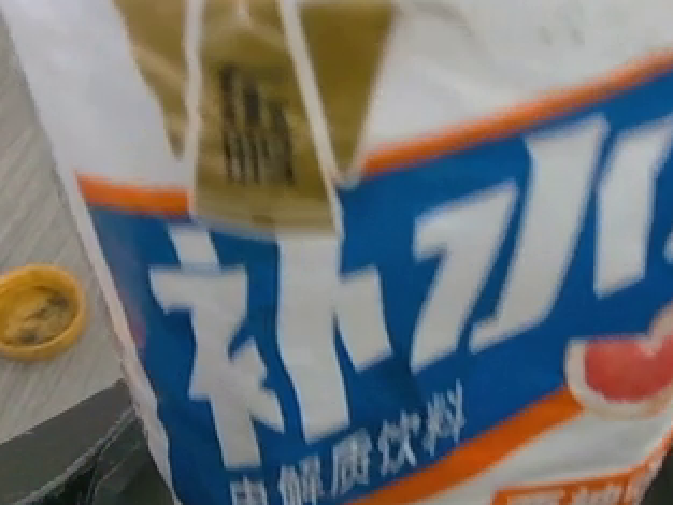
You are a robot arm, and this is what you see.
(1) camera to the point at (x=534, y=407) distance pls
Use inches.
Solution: 2.7in
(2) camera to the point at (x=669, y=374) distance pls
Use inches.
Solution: 2.7in
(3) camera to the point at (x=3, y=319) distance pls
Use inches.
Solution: 14.3in
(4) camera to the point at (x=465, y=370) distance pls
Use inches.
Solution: 2.6in
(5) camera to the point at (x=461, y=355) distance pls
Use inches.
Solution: 2.5in
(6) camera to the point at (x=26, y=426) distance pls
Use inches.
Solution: 13.3in
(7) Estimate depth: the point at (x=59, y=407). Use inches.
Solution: 13.6in
